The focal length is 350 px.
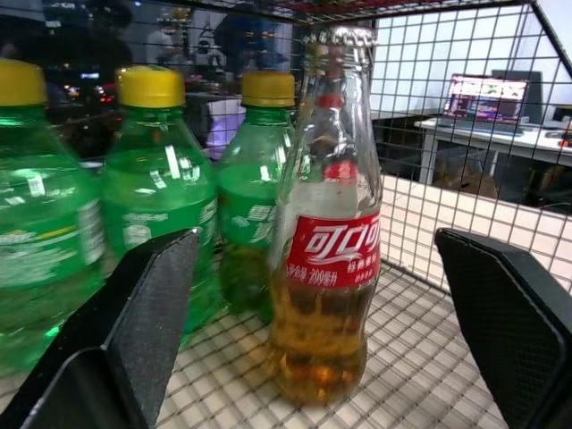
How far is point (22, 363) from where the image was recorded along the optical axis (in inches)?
7.11

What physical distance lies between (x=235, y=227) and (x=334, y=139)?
9.1 centimetres

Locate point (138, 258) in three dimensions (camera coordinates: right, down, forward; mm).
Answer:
(-31, 9, 74)

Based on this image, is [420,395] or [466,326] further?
[420,395]

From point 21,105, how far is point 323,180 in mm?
130

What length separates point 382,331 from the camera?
0.767 ft

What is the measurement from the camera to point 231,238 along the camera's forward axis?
0.22 m

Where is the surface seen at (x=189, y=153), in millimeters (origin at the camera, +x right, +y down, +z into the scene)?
(-50, -34, 187)

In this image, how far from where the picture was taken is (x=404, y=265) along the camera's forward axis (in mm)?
302

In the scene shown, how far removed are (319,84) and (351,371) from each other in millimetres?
139

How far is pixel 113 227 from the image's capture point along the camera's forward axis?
0.18m

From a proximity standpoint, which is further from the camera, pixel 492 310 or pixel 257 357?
pixel 257 357

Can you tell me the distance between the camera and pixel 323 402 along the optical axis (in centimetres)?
18.1

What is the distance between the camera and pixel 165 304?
7.7 centimetres

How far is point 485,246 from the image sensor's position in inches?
3.11

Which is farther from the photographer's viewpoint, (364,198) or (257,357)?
(257,357)
